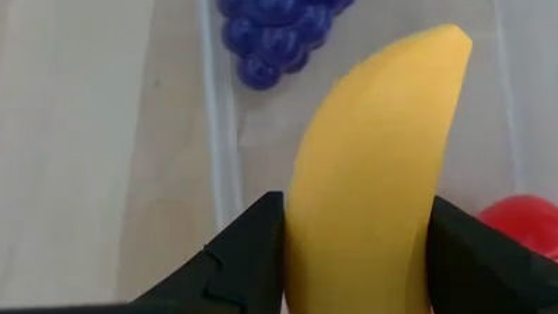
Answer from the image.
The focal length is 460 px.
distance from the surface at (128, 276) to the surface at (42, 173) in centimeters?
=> About 4.6 cm
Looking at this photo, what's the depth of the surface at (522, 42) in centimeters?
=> About 19.1 cm
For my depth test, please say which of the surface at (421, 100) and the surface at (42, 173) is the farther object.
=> The surface at (42, 173)
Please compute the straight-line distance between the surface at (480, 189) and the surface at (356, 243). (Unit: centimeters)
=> About 12.3 cm
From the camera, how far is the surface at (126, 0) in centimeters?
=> About 16.8 cm
